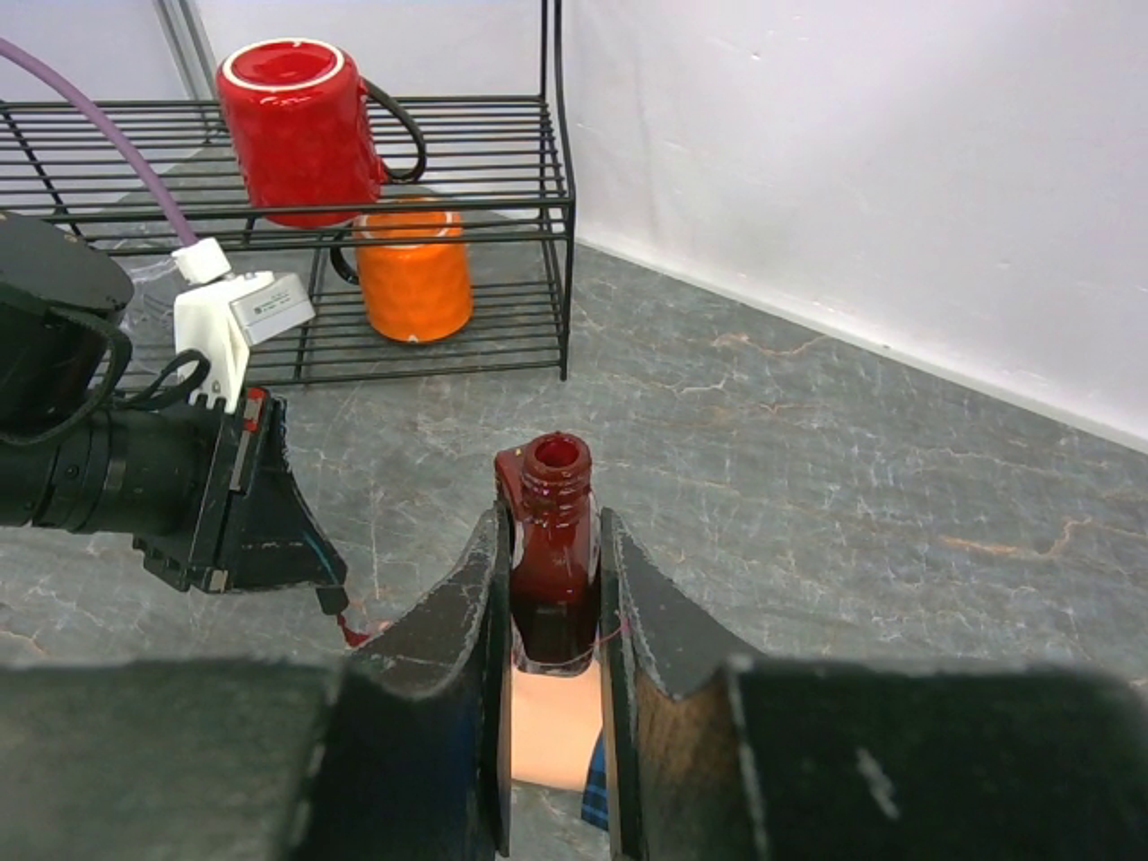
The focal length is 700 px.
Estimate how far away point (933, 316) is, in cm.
60.0
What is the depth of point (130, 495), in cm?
29.5
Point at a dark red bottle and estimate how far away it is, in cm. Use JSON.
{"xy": [544, 476], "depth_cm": 11.9}
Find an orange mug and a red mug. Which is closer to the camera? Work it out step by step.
Orange mug: at (417, 278), depth ≈ 53.1 cm
Red mug: at (293, 94), depth ≈ 39.7 cm
Compare the depths: 39.7 < 53.1
Answer: red mug
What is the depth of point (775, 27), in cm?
50.5
